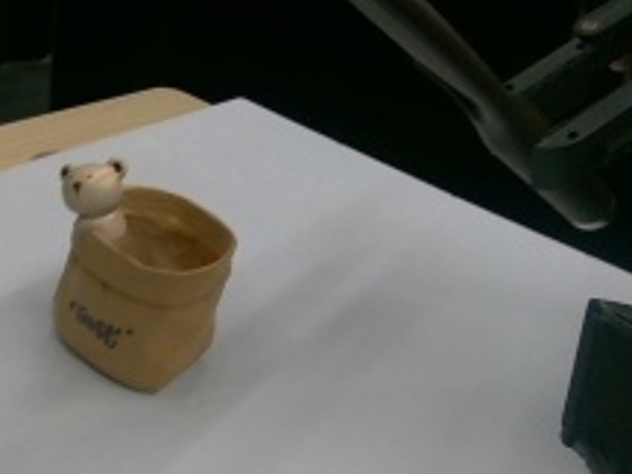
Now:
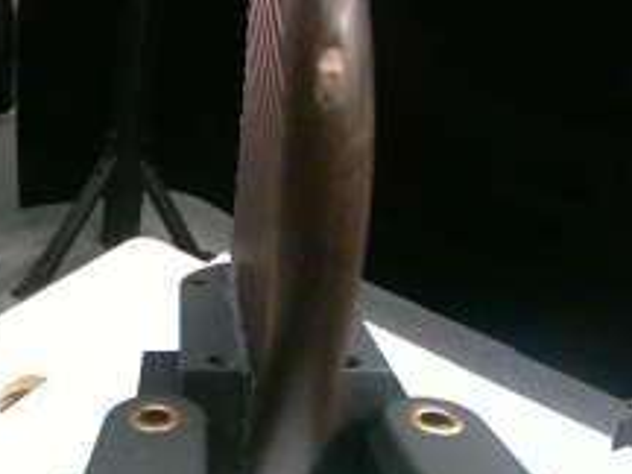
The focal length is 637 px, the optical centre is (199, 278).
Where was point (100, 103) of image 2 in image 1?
[133, 35]
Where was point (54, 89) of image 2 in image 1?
[90, 17]
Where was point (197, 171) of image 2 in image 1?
hidden
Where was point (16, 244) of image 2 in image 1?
hidden
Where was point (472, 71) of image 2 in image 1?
[491, 10]
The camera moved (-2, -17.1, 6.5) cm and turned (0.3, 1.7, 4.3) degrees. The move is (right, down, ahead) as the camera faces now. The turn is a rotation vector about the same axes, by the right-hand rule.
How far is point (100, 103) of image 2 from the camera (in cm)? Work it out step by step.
Match in image 1: (133, 35)
Lens distortion: small
Corrected for the turn = (133, 35) rotated by (-0.3, -1.7, -4.3) degrees = (96, 44)
Shift in y = 44 - 103 = -59 px
Pixels from centre = 44 - 278 = -234 px
Depth = (focal length * move down - pixels from centre * move ahead) / shift = (637 * (-17.1) - (-234) * 6.5) / (-59) = (-10892.7 - (-1521)) / (-59) = -9371.7 / (-59) = 158.8 cm
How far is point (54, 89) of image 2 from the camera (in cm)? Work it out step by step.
Match in image 1: (90, 17)
Lens distortion: small
Corrected for the turn = (90, 17) rotated by (-0.3, -1.7, -4.3) degrees = (51, 29)
Shift in y = 29 - 89 = -60 px
Pixels from centre = 29 - 278 = -249 px
Depth = (focal length * move down - pixels from centre * move ahead) / shift = (637 * (-17.1) - (-249) * 6.5) / (-60) = (-10892.7 - (-1618.5)) / (-60) = -9274.2 / (-60) = 154.6 cm
